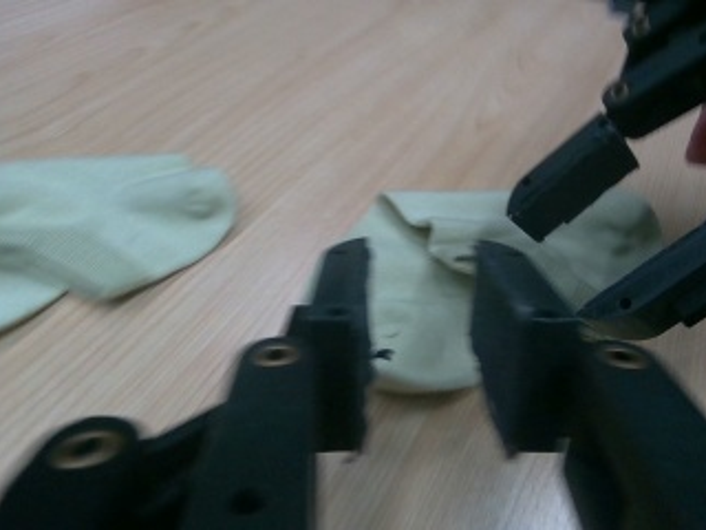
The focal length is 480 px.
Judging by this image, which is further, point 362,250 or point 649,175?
point 649,175

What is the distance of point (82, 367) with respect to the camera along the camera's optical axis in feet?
0.53

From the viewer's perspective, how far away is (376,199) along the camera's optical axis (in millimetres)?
213

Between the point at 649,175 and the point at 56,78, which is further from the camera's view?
the point at 56,78

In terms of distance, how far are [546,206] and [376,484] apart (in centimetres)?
9.8

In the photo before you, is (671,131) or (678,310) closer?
(678,310)

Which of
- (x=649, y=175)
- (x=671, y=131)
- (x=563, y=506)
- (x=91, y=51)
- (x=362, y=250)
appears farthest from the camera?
(x=91, y=51)

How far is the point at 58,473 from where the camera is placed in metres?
0.06

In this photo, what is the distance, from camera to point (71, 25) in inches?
13.55

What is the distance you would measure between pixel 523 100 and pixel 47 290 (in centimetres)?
25.3

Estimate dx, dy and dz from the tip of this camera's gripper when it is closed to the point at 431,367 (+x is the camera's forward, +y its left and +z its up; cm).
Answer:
(4.0, -1.0, -2.5)

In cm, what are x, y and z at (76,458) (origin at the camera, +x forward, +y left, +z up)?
(5.8, 3.3, -2.3)

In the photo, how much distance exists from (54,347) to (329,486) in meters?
0.10

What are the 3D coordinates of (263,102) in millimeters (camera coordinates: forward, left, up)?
(273, 50, 92)

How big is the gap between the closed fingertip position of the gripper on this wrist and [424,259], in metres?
0.07

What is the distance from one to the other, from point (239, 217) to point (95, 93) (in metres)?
0.14

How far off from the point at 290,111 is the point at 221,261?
0.11 meters

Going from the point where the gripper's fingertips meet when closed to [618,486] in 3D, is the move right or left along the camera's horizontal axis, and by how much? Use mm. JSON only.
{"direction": "right", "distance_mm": 19}

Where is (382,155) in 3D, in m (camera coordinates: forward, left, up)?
(0.238, -0.015, 0.054)

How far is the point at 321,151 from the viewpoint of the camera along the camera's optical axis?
241 millimetres

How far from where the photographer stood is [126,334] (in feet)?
0.56

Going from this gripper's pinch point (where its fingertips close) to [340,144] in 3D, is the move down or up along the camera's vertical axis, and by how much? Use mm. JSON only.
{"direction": "up", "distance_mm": 69}

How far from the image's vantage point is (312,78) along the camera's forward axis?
11.49 inches

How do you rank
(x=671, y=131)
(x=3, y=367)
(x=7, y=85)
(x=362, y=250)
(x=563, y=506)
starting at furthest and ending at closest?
(x=7, y=85)
(x=671, y=131)
(x=3, y=367)
(x=563, y=506)
(x=362, y=250)

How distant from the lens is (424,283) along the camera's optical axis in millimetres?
178

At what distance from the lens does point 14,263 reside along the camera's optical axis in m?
0.18

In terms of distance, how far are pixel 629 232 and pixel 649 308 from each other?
9.3 centimetres
